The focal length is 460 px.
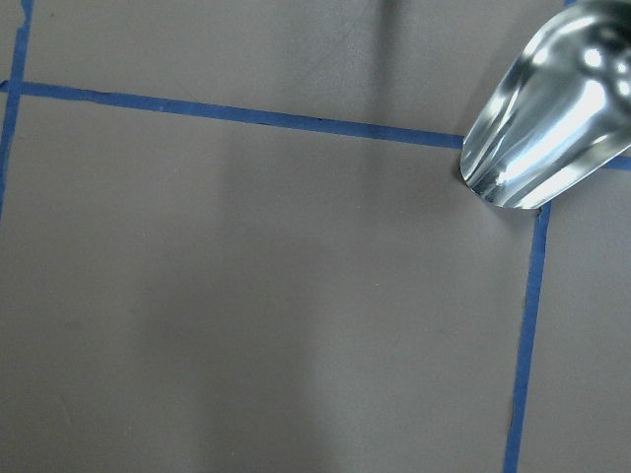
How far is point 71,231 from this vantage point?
0.343 metres

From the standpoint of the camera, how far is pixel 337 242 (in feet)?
1.105

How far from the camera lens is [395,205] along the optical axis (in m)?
0.335

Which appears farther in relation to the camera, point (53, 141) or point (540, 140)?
point (53, 141)

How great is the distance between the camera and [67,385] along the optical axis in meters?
0.343

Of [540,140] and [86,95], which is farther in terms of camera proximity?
[86,95]

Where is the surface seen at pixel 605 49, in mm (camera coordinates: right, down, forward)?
(194, -125, 305)

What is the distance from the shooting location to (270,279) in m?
0.338

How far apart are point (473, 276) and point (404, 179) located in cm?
8.7

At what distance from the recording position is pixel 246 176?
0.339 meters

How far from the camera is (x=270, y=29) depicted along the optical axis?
0.340 meters

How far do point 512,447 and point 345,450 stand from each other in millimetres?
121

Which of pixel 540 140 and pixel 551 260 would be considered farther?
pixel 551 260

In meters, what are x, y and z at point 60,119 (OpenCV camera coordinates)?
(-0.194, -0.087, 0.344)

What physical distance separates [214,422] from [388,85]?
281 mm

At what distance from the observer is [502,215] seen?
33.3 cm

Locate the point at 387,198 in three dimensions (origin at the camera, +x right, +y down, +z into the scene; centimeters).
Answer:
(5.2, -2.7, 33.6)

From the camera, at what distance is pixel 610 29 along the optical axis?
304 millimetres

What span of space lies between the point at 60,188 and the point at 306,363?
0.226 m

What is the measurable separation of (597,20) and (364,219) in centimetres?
20.6

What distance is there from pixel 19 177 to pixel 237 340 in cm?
20.7
